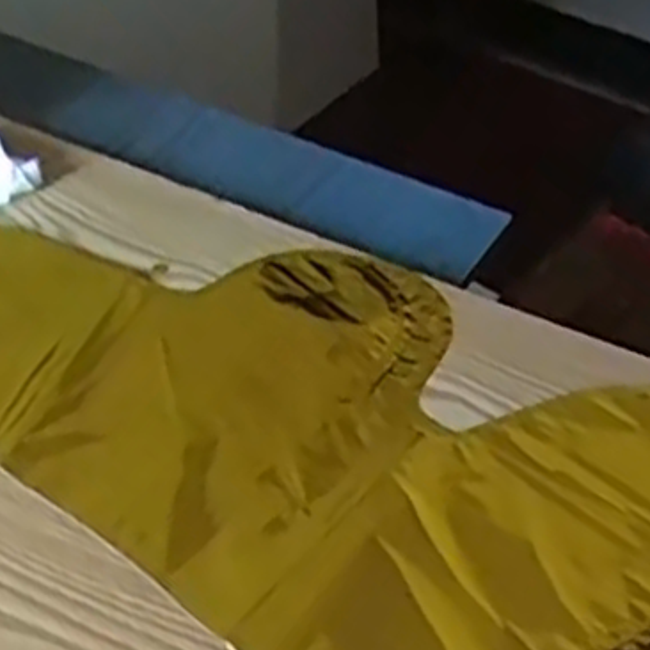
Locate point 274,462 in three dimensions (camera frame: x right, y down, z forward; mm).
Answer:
(-20, 55, 466)

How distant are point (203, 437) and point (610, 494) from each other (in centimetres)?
16.5

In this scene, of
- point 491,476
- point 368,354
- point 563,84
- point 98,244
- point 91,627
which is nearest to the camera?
point 91,627

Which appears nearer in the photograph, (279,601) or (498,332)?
(279,601)

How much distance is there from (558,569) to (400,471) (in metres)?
0.07

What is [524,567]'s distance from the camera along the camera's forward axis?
426 mm

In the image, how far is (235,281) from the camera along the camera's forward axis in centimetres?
55.6

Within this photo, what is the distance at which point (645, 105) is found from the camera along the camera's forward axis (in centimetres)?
215.4

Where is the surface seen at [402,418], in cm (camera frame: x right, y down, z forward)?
(3.3, 4.0, 49.1)

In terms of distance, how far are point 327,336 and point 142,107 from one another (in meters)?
0.24

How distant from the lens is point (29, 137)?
2.109ft

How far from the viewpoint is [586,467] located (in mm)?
463

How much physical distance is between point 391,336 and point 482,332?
1.66 inches

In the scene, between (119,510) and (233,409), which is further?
(233,409)

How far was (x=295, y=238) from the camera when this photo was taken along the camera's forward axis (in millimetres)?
585

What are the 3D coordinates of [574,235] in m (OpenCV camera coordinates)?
(0.229, -0.082, 1.066)

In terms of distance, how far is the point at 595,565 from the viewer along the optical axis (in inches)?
16.91

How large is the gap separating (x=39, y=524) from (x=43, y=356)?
0.09 meters

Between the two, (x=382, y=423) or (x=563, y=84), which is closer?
(x=382, y=423)

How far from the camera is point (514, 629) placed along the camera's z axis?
0.41m

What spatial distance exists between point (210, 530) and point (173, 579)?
0.03 meters

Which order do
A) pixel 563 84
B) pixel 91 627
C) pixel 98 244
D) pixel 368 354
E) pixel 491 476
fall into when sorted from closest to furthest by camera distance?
pixel 91 627 < pixel 491 476 < pixel 368 354 < pixel 98 244 < pixel 563 84

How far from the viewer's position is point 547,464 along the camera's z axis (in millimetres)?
464
